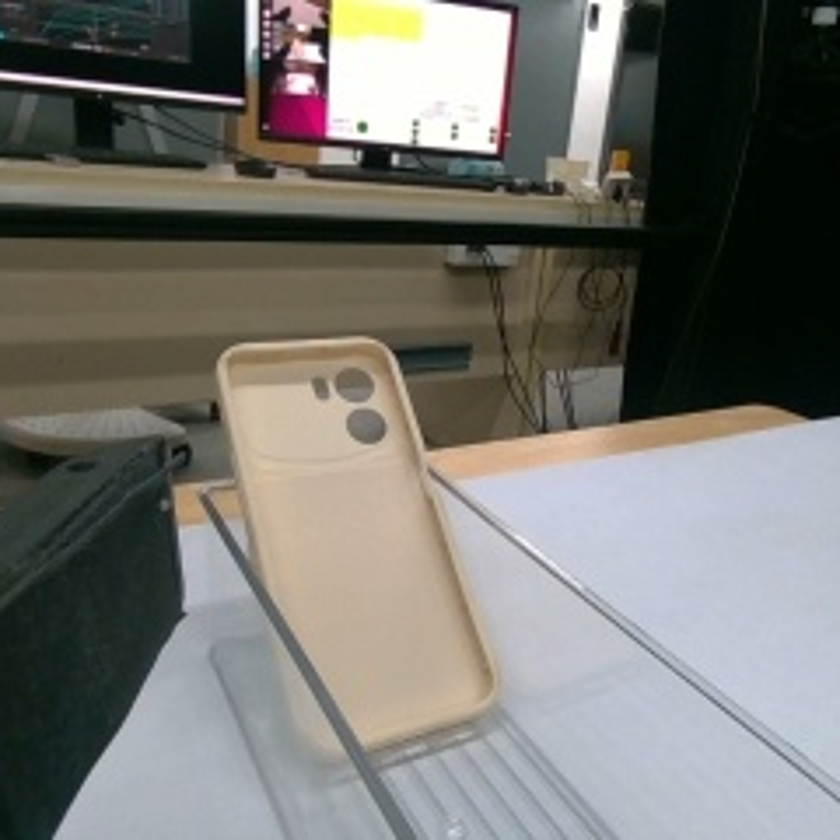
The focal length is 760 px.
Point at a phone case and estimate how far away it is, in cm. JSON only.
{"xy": [344, 516], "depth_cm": 30.7}
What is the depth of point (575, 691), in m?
0.302
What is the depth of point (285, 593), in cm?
28.3
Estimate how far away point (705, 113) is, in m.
1.442
